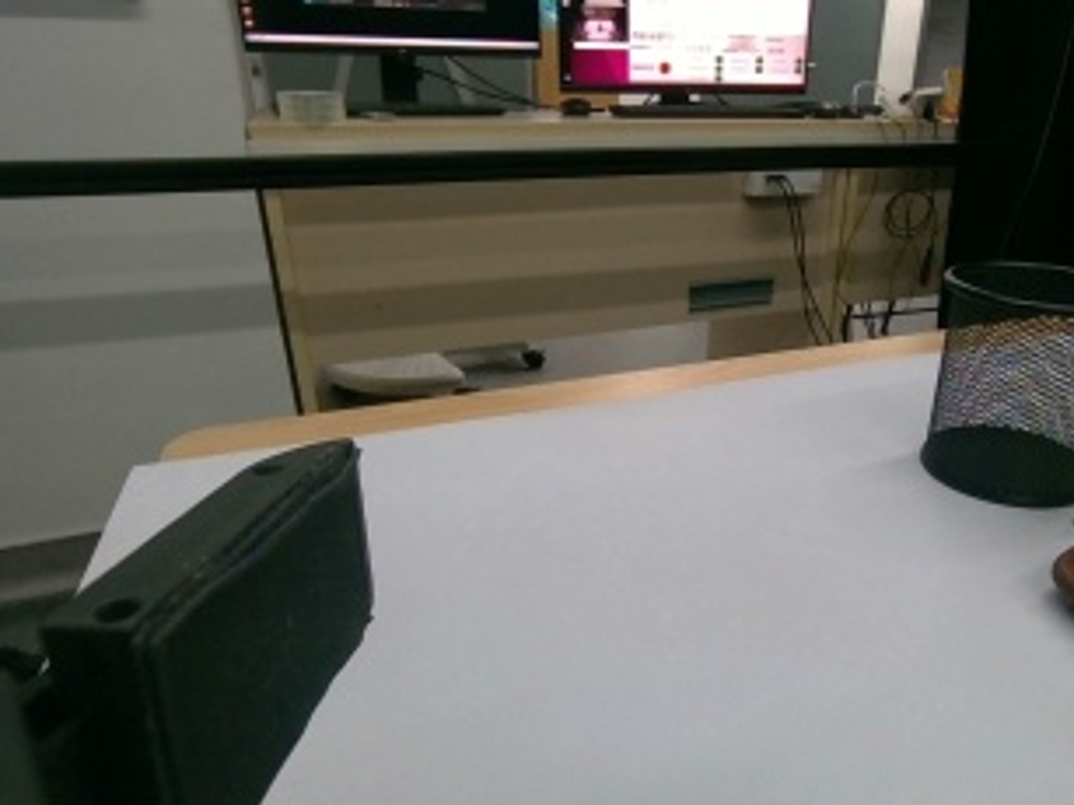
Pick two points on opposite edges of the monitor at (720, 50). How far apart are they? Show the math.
Physical span ≈ 59.5 cm
Edges: (561, 50), (806, 50)
Span in pixels = 806 − 561 = 245 px
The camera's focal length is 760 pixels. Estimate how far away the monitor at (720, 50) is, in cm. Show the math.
Depth = focal length × physical span ÷ span in pixels = 760 × 59.5 ÷ 245 = 184.6 cm
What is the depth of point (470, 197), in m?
1.385
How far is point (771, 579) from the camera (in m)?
0.304
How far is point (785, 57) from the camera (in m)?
1.817
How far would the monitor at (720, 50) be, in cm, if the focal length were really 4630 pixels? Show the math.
Depth = focal length × physical span ÷ span in pixels = 4630 × 59.5 ÷ 245 = 1124.4 cm
